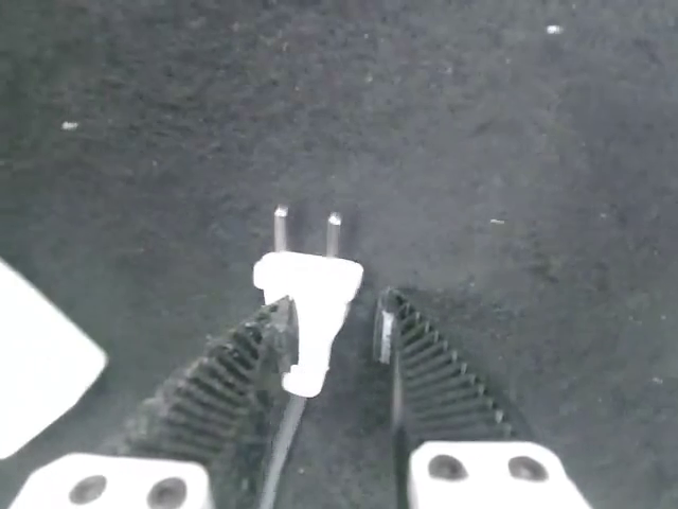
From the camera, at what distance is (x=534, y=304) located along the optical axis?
0.417 ft

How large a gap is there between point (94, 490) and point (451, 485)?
5.3 centimetres

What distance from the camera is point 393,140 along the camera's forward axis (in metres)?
0.113

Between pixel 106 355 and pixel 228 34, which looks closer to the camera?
pixel 228 34

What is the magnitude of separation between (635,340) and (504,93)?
77 millimetres

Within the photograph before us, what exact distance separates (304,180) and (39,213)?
0.209ft

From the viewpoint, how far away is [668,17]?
107mm

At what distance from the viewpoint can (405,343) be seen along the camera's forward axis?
10.4cm

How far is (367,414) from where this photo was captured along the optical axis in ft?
0.443

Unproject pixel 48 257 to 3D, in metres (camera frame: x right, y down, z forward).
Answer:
(-0.070, 0.002, 0.119)

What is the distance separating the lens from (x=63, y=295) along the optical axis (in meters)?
0.122

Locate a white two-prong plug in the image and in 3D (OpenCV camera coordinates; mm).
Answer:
(308, 292), at (-6, 11, 114)

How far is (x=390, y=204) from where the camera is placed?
11.7 centimetres

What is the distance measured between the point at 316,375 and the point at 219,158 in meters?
0.057

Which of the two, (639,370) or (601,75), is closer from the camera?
(601,75)

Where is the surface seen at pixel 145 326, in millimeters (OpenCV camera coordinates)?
(-48, 20, 125)

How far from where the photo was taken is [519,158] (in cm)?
11.5
